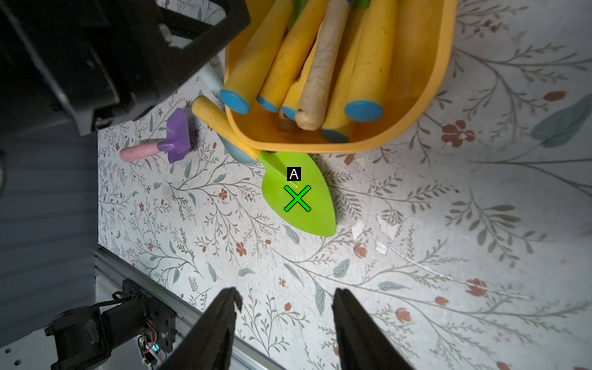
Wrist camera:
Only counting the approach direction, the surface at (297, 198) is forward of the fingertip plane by 5 in.
